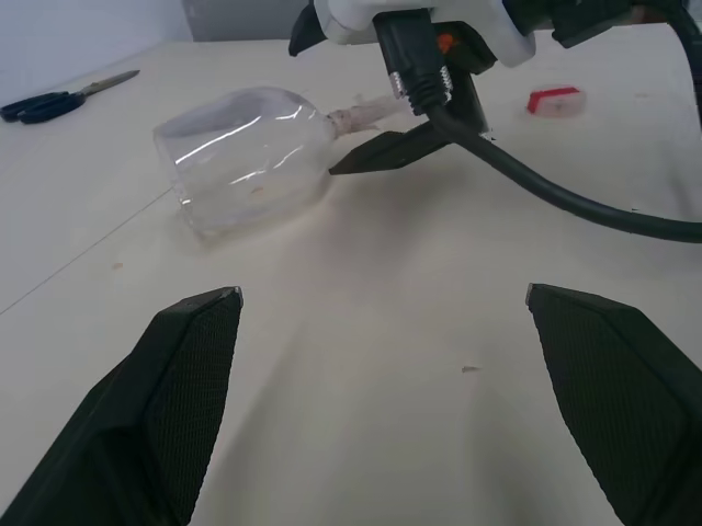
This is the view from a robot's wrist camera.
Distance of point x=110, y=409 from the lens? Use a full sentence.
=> Relative to the camera, point x=110, y=409 sits at a depth of 0.059 meters.
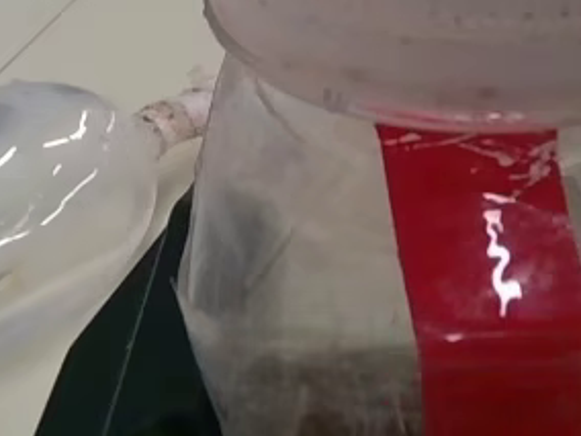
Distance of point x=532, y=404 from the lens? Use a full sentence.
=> Relative to the camera, point x=532, y=404 sits at a depth of 0.056 meters.
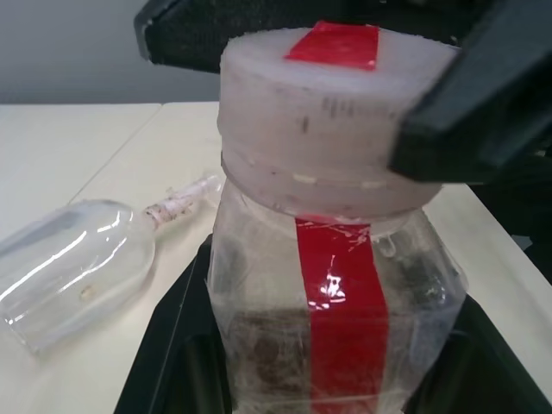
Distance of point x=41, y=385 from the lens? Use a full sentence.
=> Relative to the camera, point x=41, y=385 sits at a depth of 0.193 meters.
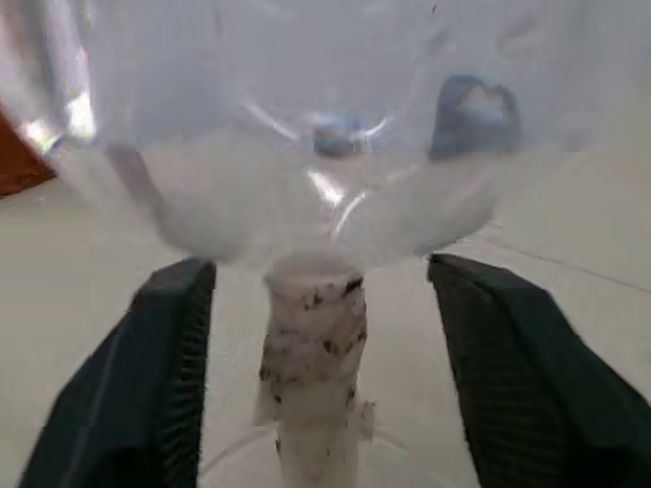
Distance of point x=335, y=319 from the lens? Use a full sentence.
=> Relative to the camera, point x=335, y=319 sits at a depth of 0.088 meters.
